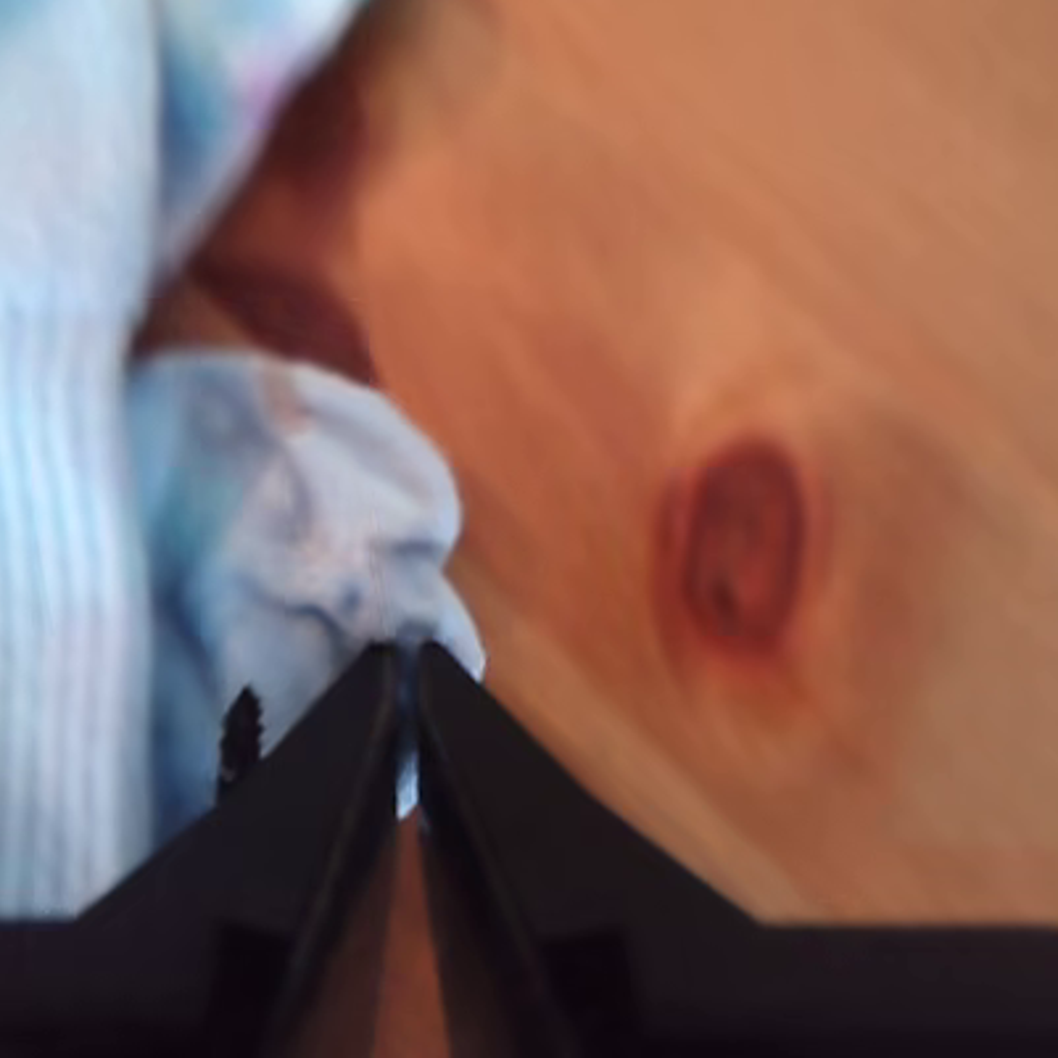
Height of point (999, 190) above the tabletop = 0 inches.
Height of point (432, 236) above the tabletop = 0 inches.
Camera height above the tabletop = 5 inches.
